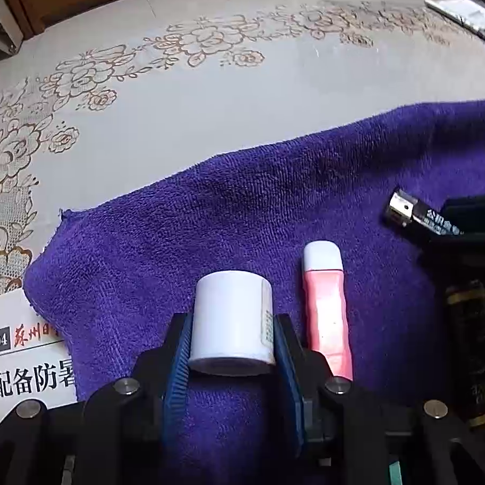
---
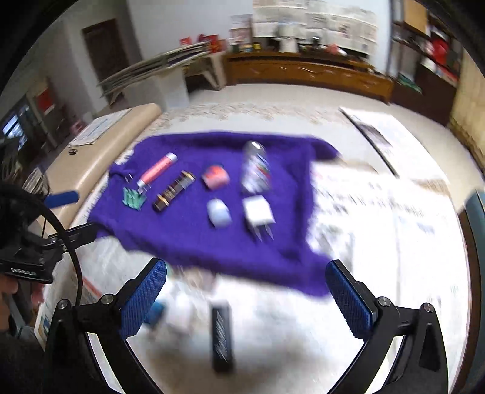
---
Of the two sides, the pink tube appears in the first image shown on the right.
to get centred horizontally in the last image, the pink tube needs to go right.
